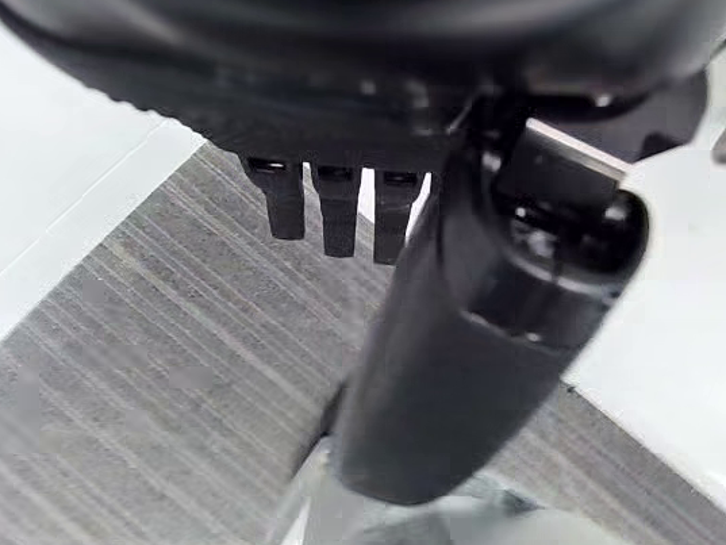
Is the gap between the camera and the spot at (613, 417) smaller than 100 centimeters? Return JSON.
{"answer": true}
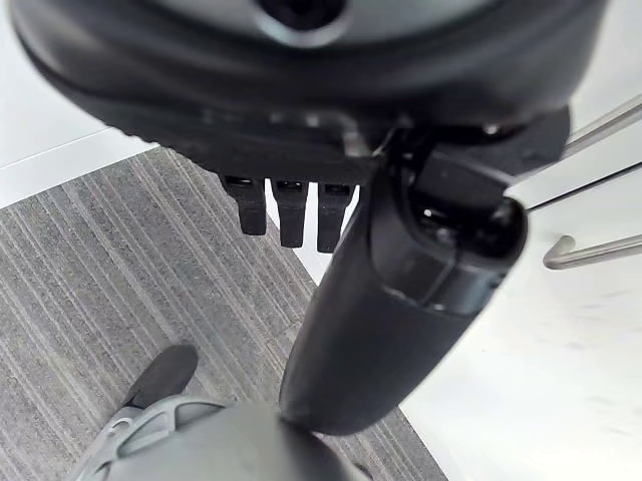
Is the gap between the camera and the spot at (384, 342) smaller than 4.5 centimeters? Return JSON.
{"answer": false}
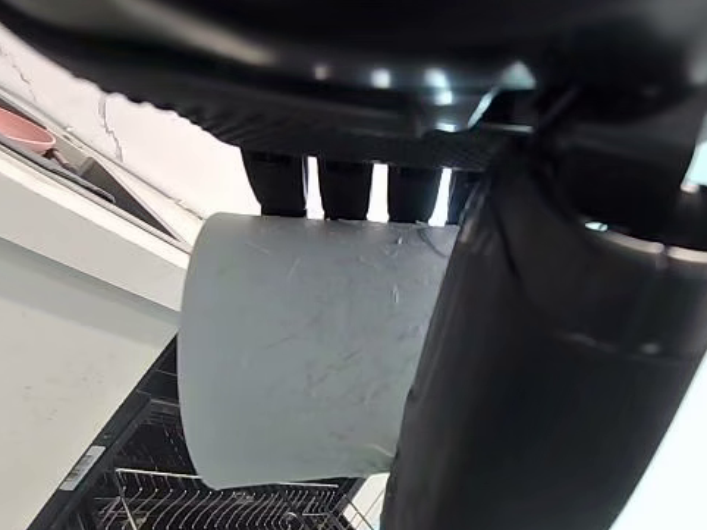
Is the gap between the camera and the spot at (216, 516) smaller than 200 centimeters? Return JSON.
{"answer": true}
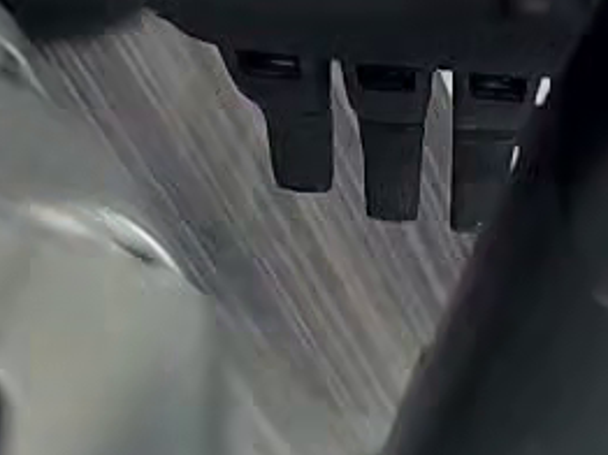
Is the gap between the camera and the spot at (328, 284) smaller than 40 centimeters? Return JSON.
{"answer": false}
